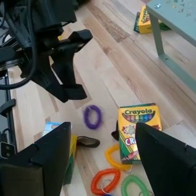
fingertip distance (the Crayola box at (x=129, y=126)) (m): 0.21
